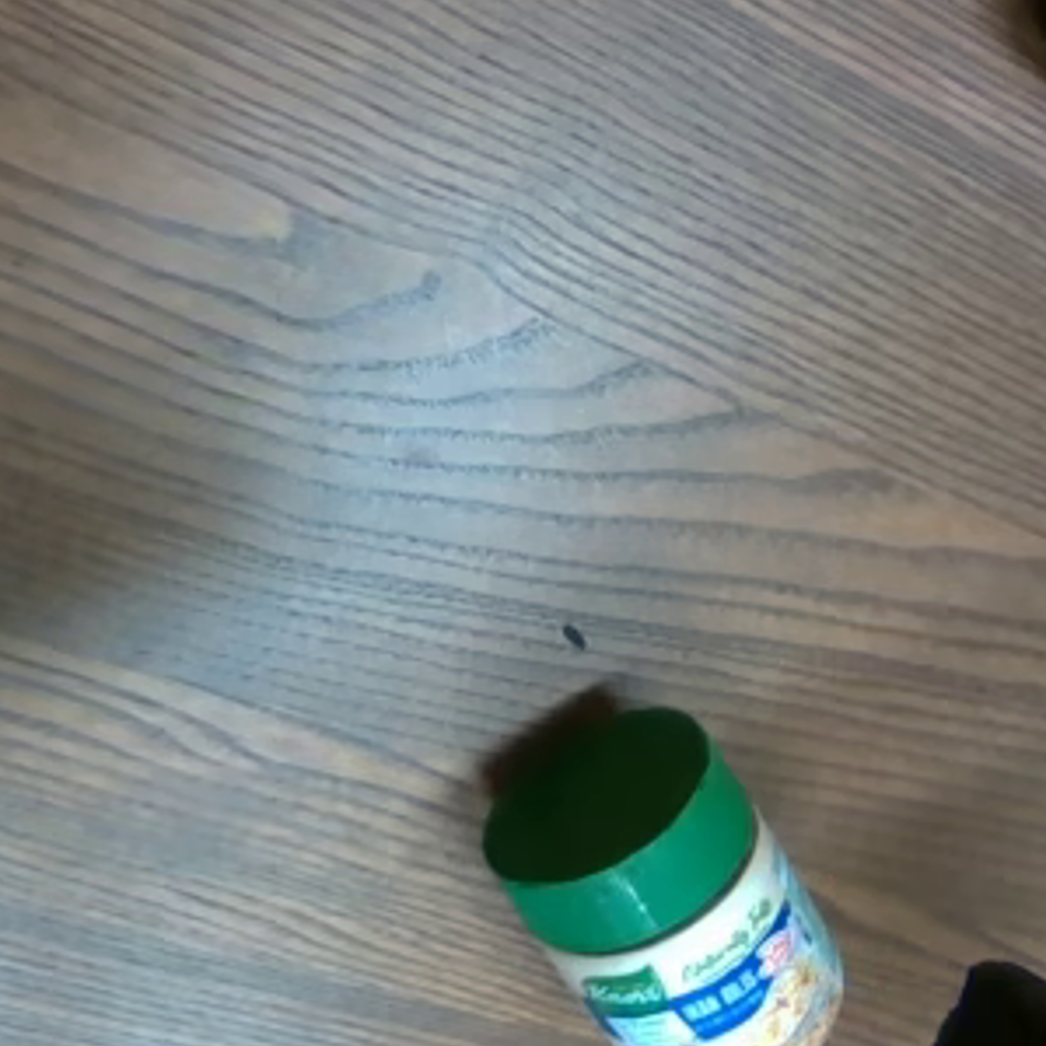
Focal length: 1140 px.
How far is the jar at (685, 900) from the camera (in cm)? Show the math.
Actual size ≈ 6.2 cm
Edge pixels: (565, 979), (773, 844)
Size in the image = √((773 - 565)² + (979 - 844)²) = 248 px
Distance from the camera = focal length · actual size / size in the image = 1140 · 6.2 / 248 = 28.5 cm
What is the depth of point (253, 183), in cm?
27.3
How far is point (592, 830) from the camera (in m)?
0.28
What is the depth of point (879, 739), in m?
0.35
